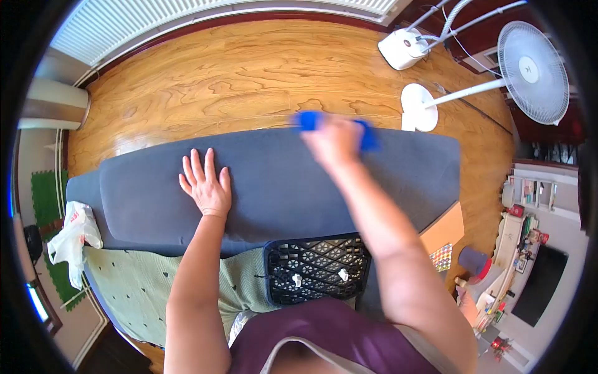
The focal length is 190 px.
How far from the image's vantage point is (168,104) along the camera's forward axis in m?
0.861

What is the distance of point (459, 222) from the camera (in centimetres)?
46.7

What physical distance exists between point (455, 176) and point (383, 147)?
311mm

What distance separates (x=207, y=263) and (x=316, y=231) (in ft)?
0.809

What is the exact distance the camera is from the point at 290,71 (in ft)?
3.192

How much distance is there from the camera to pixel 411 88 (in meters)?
1.118

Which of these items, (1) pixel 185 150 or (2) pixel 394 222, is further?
(1) pixel 185 150

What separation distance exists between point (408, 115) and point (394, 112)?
114 millimetres

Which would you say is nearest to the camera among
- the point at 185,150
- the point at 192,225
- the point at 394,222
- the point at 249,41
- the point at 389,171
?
the point at 394,222

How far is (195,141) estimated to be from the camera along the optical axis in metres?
0.357

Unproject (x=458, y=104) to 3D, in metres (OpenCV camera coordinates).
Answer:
(1.547, -0.851, 1.279)

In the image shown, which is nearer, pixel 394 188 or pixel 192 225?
pixel 192 225

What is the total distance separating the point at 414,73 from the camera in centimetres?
113.3

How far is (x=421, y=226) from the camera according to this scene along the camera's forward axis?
1.523ft

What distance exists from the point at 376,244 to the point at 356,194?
0.100 meters

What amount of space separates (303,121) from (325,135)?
0.053m

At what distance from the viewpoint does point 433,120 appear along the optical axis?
116.2cm

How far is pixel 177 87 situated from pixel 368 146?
1157 mm

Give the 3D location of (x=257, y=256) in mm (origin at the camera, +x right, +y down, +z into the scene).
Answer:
(-156, 225, 604)

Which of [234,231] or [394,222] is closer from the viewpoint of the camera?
[394,222]

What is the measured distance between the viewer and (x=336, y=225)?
0.436 m

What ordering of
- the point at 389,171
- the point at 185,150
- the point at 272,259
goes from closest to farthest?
the point at 185,150
the point at 389,171
the point at 272,259

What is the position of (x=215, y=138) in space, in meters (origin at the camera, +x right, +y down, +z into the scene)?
(-0.187, -0.108, 0.366)
